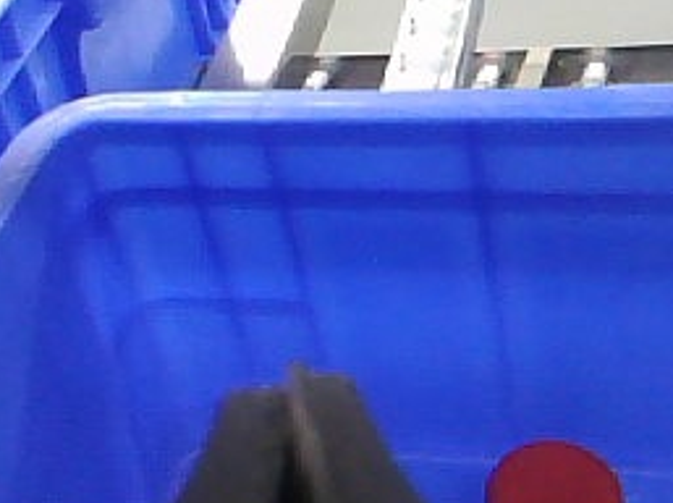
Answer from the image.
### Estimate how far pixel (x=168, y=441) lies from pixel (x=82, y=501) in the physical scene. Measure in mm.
61 mm

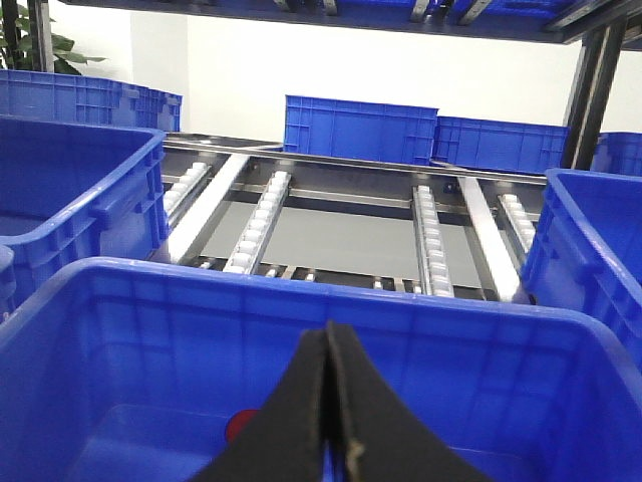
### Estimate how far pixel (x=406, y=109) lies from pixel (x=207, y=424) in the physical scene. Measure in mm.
964 mm

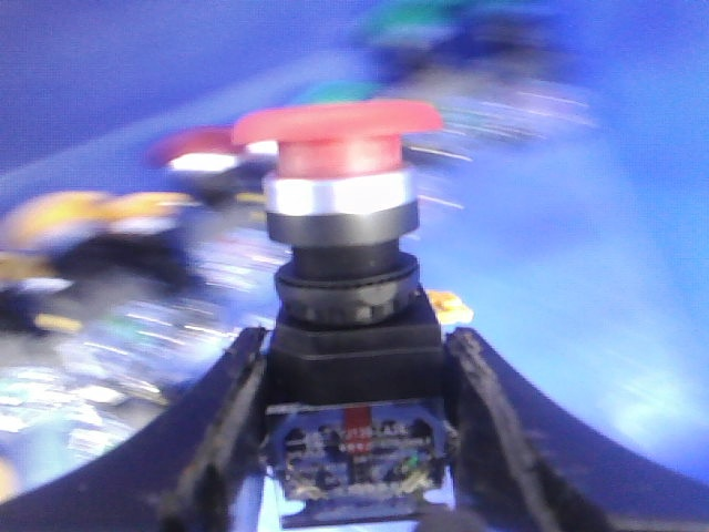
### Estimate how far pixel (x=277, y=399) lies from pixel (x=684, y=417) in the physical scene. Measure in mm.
243 mm

